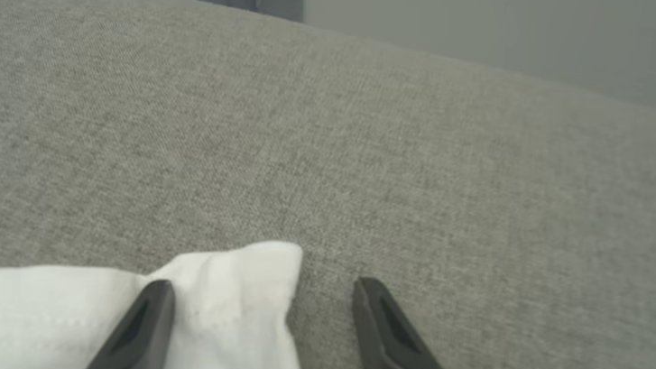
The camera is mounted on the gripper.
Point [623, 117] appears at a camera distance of 15 centimeters.
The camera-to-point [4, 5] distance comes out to 17 centimeters.
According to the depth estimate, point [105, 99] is 14 centimeters from the camera.
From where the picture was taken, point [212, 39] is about 16 centimeters away.
